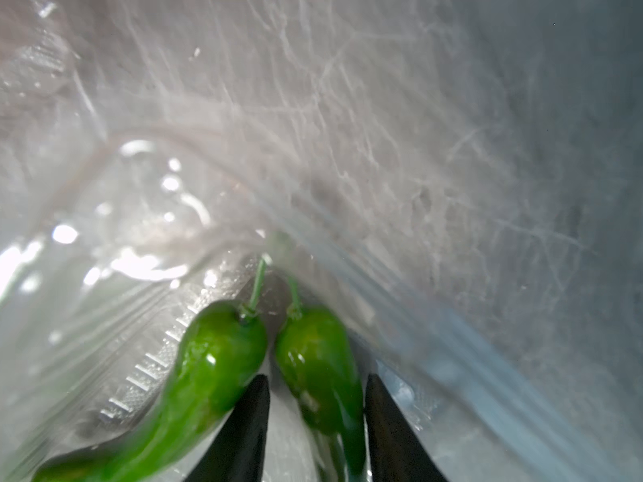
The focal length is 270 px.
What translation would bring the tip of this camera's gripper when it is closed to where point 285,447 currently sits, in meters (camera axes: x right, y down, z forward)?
(-0.013, 0.028, 0.014)

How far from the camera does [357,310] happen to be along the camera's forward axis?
0.099 metres

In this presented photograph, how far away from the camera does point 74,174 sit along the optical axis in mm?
87

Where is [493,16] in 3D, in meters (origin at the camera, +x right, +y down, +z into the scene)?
(0.051, -0.063, 0.081)

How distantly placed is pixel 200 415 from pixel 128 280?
51mm

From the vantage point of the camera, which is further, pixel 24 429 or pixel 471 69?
pixel 24 429

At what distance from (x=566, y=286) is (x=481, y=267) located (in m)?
0.031

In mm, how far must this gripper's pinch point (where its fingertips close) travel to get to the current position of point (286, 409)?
20

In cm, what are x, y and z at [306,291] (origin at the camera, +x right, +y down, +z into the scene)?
(-0.5, 1.7, 9.7)

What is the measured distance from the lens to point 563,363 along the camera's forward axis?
0.104 m

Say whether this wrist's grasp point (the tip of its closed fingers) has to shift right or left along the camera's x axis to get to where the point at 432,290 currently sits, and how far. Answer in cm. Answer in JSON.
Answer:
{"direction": "right", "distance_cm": 4.1}

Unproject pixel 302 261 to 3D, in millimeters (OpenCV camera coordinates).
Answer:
(-7, 7, 95)

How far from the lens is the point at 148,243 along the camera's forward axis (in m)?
0.092

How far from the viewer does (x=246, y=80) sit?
3.25 inches

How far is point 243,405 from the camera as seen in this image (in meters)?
0.078

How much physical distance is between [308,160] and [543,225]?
0.082 metres

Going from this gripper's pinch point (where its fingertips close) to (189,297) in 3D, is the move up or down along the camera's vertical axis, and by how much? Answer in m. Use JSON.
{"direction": "up", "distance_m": 0.030}

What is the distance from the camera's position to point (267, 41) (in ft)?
0.265

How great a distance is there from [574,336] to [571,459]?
0.051 meters

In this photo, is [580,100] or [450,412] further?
[450,412]

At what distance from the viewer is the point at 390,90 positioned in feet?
0.276

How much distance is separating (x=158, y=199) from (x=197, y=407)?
0.202 ft

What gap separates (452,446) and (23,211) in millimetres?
178

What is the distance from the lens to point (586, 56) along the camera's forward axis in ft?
0.274
